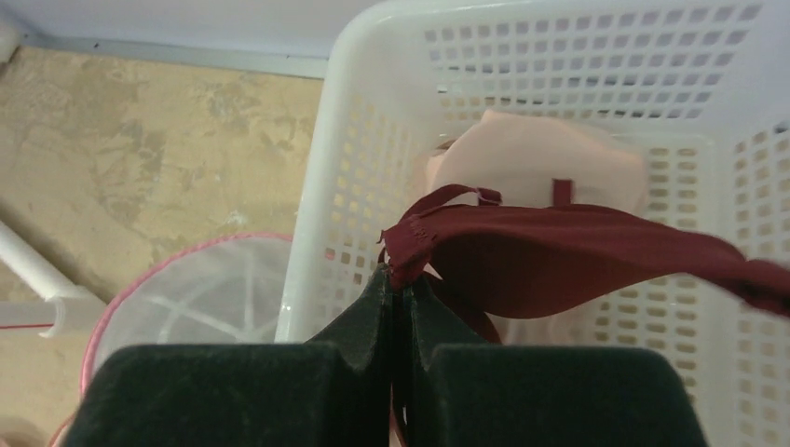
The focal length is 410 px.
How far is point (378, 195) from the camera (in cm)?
26.2
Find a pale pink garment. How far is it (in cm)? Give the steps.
Position in the image: (517, 151)
Opposite edges: (447, 150), (646, 176)
Apparent size = √((646 − 447)² + (176 − 150)²) = 201 px
True size ≈ 12.1 cm
Depth = focal length × true size ÷ apparent size = 410 × 12.1 ÷ 201 = 24.7 cm
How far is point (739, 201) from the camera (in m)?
0.23
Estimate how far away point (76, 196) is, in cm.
42.4
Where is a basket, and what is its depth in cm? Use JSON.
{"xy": [665, 70], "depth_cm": 22.7}
